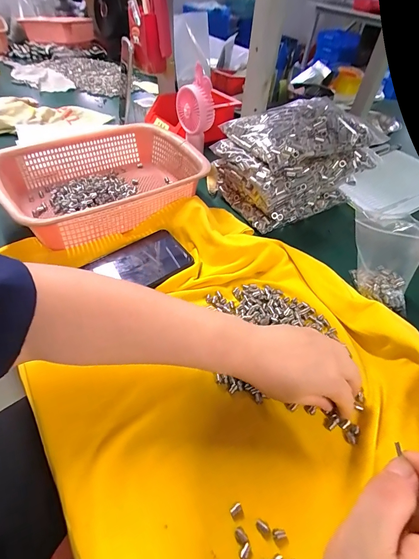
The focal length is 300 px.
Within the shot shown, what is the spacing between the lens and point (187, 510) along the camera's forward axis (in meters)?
0.244

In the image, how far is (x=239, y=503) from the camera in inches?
9.81

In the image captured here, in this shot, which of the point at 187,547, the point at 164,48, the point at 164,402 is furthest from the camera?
the point at 164,48

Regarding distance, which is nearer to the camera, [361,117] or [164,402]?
[164,402]

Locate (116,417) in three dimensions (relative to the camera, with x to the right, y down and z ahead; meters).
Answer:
(-0.087, 0.130, 0.284)

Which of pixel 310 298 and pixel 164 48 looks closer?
pixel 310 298

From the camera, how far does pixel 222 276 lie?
16.23 inches

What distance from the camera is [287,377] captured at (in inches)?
10.12

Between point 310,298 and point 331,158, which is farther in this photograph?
point 331,158

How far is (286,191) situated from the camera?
17.00 inches

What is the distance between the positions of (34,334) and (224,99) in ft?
2.038

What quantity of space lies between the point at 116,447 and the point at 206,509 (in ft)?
0.299

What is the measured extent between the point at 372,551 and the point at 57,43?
1.505m

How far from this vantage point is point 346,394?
0.269 meters

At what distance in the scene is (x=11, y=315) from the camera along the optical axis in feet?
0.690

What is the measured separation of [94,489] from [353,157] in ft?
1.753

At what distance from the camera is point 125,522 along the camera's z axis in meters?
0.237

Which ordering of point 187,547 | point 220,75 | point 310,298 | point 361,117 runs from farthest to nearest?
point 220,75
point 361,117
point 310,298
point 187,547

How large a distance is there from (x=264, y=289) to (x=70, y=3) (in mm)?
1797

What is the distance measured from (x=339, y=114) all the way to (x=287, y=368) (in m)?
0.427

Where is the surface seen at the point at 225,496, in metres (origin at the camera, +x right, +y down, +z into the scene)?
(0.014, 0.181, 0.252)

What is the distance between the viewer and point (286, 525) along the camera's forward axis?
0.243 metres

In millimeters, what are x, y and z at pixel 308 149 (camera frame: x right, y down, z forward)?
(141, -186, 433)
